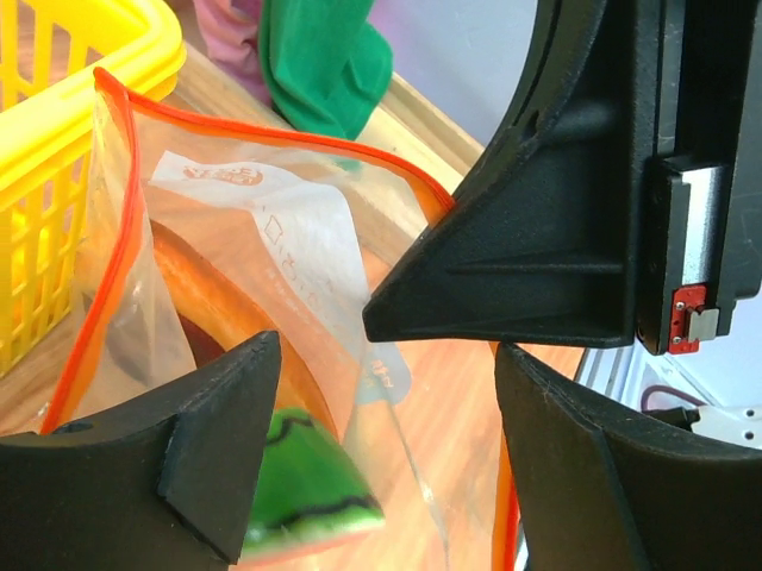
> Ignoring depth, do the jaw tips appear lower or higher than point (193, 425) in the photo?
higher
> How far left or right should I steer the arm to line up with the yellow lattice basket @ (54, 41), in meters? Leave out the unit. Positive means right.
-0.157
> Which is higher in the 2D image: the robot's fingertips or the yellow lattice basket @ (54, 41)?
the yellow lattice basket @ (54, 41)
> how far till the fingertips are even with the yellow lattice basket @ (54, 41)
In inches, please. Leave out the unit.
5.5
